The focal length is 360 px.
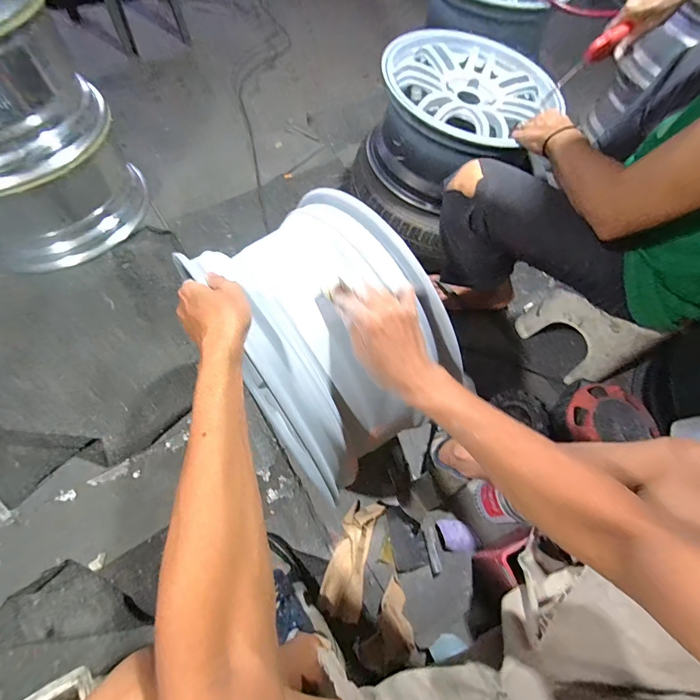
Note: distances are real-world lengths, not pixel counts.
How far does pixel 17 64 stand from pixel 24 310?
49.6 cm

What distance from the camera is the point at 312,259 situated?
1.500 feet

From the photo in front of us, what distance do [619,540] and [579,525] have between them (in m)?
0.03

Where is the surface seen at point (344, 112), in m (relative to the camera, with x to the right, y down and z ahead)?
(-0.019, -0.848, 1.273)

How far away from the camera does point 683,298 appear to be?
1.987 ft

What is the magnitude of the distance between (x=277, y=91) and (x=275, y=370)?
1.35 m

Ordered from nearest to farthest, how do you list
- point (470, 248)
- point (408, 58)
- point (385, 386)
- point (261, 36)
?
point (385, 386) → point (470, 248) → point (408, 58) → point (261, 36)

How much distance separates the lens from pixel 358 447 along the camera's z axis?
482 millimetres

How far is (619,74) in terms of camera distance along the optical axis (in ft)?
3.67

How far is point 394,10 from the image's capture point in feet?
5.18

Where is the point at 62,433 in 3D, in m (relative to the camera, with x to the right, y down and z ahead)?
(-0.576, 0.168, 0.714)

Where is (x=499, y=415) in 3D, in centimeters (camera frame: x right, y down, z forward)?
(15.4, 6.8, 36.8)

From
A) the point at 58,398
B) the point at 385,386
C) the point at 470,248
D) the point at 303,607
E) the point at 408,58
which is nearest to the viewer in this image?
the point at 385,386

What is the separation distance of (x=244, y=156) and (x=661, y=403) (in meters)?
1.33

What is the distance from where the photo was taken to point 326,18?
153.1cm

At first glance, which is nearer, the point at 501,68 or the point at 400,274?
the point at 400,274

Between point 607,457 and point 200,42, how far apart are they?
1.90 meters

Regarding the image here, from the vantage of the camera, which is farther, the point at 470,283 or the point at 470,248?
the point at 470,283

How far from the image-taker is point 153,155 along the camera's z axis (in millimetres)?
1113

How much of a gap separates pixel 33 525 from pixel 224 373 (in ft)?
2.12

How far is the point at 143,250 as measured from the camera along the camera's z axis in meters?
0.94

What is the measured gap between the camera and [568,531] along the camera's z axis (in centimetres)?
32.2

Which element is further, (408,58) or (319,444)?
(408,58)
